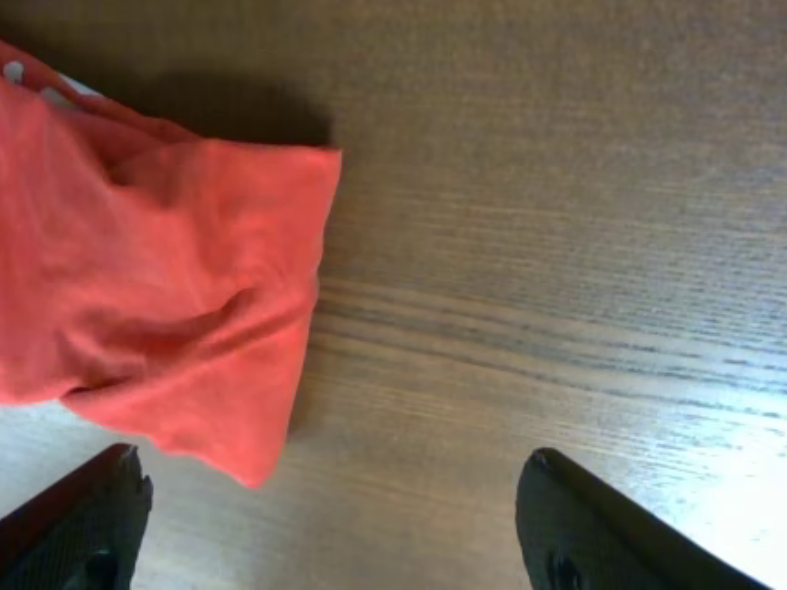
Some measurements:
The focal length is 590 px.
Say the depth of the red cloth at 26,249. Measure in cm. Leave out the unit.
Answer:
23.5
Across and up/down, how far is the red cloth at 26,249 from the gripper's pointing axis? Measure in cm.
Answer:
left 12.2 and down 2.3
